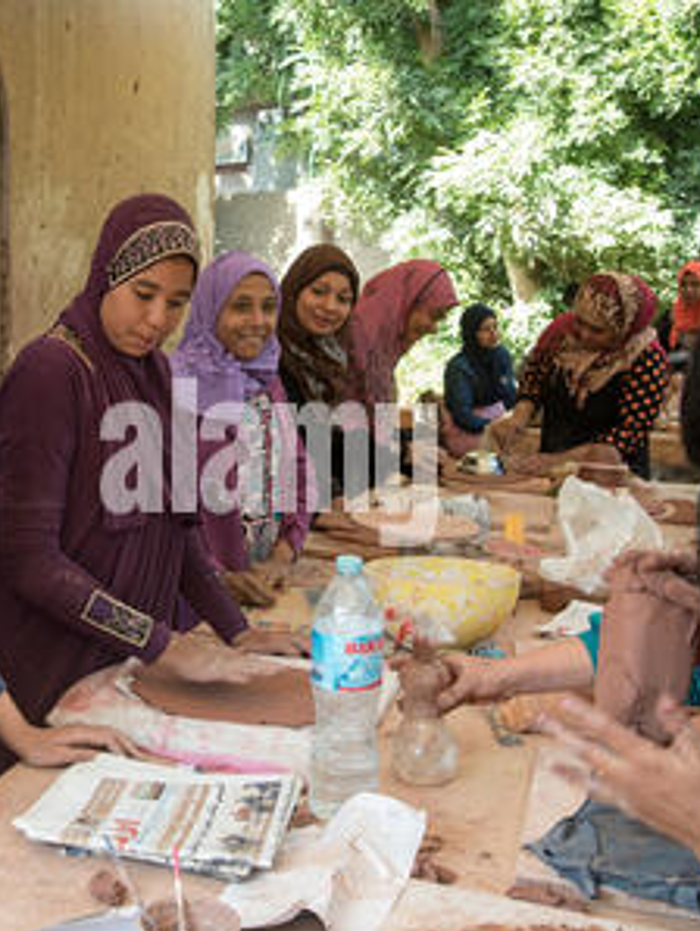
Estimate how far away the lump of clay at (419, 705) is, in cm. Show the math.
Edges: (426, 639), (425, 786)
Actual span ~ 21.8 cm
Span in pixels = sqrt((426 - 425)**2 + (786 - 639)**2) = 147 px
Focal length ~ 1080 px
Distance = focal length * actual span / span in pixels = 1080 * 21.8 / 147 = 160.2 cm
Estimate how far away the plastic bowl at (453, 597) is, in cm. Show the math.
Edges: (367, 572), (520, 590)
Actual span ~ 31.0 cm
Span in pixels = sqrt((520 - 367)**2 + (590 - 572)**2) = 154 px
Distance = focal length * actual span / span in pixels = 1080 * 31.0 / 154 = 217.4 cm
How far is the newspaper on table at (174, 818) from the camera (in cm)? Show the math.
Edges: (28, 806), (288, 833)
Actual span ~ 33.5 cm
Span in pixels = sqrt((288 - 28)**2 + (833 - 806)**2) = 261 px
Distance = focal length * actual span / span in pixels = 1080 * 33.5 / 261 = 138.6 cm
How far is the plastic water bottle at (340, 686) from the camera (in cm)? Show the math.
Edges: (339, 555), (334, 813)
Actual span ~ 36.7 cm
Span in pixels = sqrt((339 - 334)**2 + (813 - 555)**2) = 258 px
Distance = focal length * actual span / span in pixels = 1080 * 36.7 / 258 = 153.6 cm
